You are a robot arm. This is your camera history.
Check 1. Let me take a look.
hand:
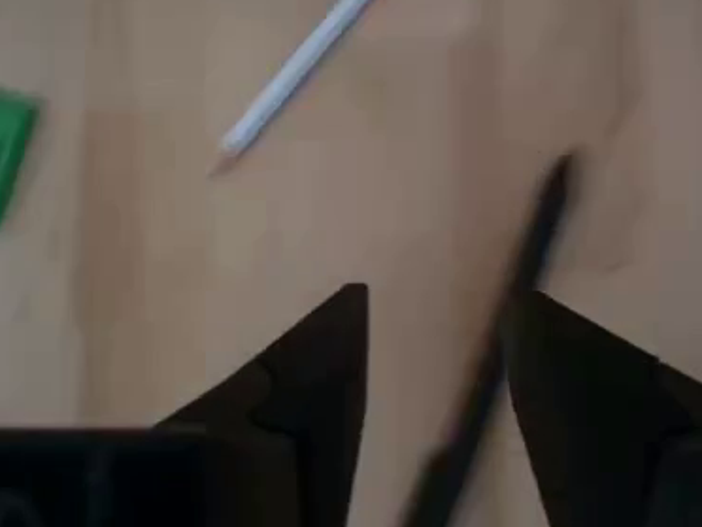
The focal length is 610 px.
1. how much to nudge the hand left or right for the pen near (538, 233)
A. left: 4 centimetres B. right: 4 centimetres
B
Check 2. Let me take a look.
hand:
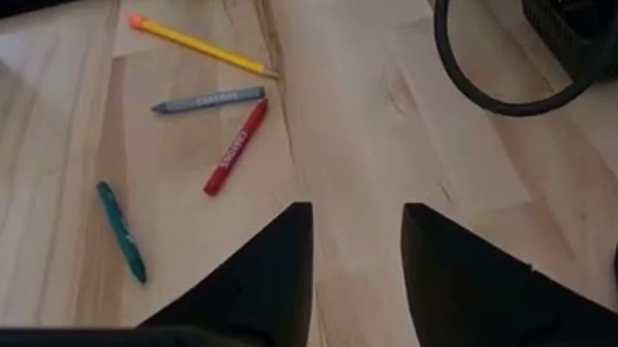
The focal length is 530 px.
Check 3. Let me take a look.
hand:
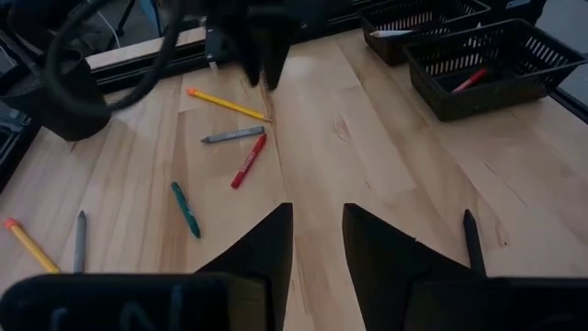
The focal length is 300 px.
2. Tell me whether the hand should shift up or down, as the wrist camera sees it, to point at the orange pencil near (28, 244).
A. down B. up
A
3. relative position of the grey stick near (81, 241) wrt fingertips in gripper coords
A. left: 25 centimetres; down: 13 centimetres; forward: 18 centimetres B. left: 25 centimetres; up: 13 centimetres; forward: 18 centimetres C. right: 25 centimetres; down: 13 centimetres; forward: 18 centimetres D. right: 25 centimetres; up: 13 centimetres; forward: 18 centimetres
A
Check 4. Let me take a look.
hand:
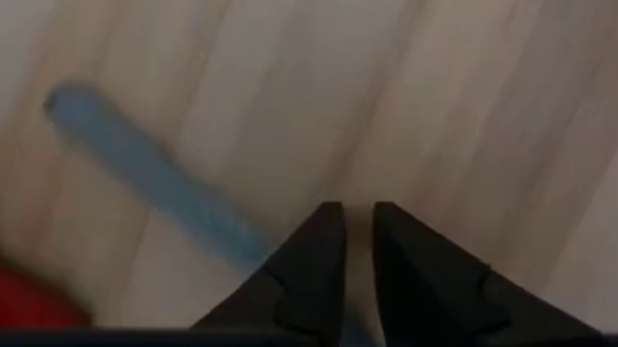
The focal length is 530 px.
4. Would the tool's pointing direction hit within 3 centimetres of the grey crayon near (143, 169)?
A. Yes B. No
B
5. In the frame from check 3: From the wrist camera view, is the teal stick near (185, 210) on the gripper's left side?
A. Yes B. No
A
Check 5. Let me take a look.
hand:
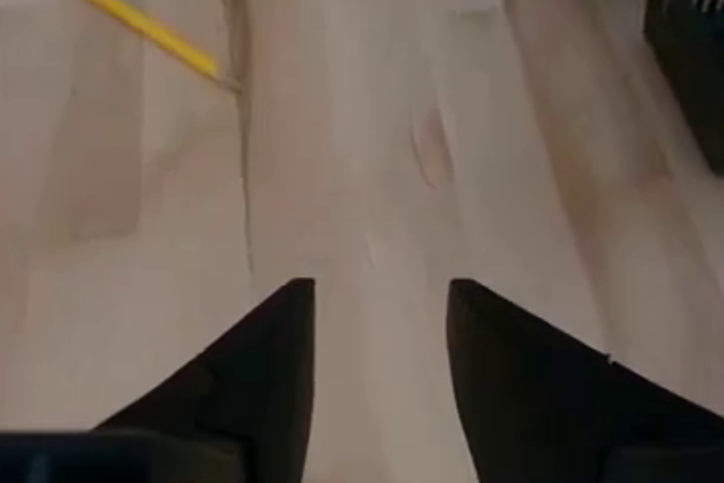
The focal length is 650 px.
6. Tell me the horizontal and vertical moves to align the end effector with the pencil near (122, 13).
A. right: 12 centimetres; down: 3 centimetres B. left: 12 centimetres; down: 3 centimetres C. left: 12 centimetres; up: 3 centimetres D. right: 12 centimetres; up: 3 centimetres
C
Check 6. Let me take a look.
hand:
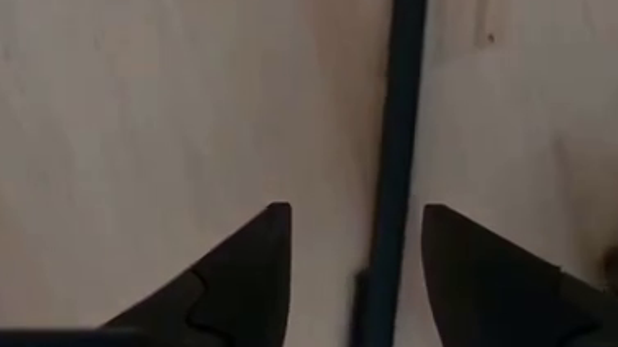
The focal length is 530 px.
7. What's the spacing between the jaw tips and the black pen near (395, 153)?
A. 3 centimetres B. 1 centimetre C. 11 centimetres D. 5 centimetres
D
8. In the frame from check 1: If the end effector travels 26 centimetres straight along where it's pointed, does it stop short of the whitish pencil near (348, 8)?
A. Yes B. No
B
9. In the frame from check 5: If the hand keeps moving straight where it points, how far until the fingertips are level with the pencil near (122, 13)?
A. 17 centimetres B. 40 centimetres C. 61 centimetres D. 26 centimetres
D
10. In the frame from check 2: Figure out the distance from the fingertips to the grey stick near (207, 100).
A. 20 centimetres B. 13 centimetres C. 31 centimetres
C
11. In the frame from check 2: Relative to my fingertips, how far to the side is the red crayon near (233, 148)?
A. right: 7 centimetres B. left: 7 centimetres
B
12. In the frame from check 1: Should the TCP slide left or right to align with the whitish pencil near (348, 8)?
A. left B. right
A
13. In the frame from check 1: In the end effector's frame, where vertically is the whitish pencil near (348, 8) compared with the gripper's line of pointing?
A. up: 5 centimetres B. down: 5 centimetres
A
